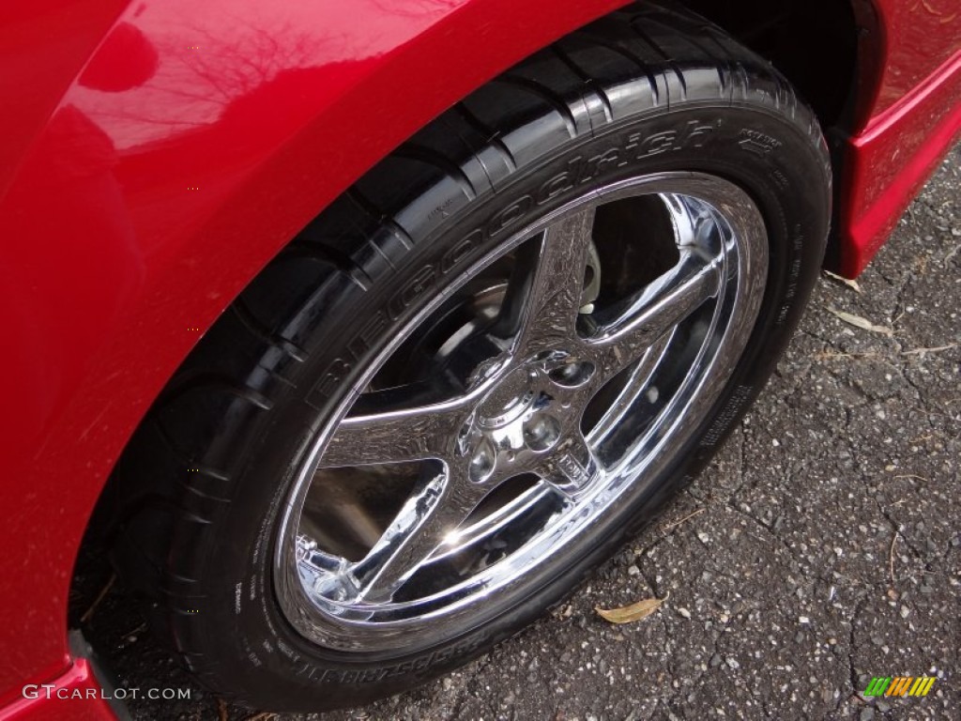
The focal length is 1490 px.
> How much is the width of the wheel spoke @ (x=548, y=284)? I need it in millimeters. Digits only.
52
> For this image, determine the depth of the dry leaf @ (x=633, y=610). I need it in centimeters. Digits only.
139.1
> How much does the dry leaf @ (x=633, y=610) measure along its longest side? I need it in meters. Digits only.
0.067
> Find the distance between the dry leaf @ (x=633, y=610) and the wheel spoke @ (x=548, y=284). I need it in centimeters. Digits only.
39.9
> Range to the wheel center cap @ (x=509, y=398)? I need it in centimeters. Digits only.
119.3
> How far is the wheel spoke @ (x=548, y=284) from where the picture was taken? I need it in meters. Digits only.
1.133
